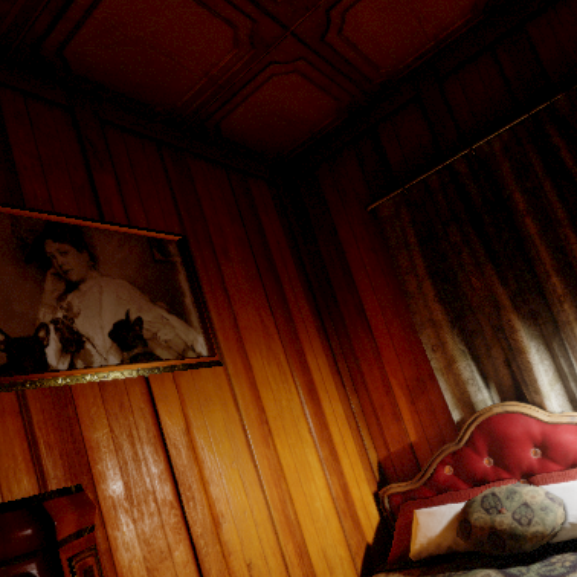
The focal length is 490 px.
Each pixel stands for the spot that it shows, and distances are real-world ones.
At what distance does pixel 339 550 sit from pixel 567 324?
1523 mm

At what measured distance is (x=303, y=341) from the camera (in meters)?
2.74

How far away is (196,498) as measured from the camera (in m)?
1.79

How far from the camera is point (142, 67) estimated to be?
7.38 feet

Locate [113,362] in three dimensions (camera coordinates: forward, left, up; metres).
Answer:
(1.78, 0.62, -0.27)

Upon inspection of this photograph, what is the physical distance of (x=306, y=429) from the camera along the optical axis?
7.98ft

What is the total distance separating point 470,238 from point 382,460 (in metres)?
1.38

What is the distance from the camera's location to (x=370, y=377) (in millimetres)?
2885

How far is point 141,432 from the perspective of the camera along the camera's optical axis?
5.72 ft

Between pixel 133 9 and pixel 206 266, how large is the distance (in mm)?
1026

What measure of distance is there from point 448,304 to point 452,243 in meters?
0.32

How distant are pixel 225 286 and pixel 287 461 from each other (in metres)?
0.90

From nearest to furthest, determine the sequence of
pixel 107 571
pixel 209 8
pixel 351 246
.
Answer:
pixel 107 571 < pixel 209 8 < pixel 351 246

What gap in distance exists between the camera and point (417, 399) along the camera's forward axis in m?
2.70

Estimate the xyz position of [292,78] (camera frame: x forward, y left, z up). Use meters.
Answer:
(2.57, -0.03, 1.03)

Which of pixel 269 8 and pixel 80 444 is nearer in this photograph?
pixel 80 444

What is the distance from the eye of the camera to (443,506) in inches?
84.3

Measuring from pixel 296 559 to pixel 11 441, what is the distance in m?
1.25

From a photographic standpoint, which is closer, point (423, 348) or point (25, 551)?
point (25, 551)

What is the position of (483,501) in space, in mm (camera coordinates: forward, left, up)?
(1931, -829, -908)

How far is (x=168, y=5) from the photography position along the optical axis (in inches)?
79.1

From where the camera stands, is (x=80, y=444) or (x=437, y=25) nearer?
(x=80, y=444)

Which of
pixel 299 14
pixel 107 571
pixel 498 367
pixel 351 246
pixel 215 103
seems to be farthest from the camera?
pixel 351 246
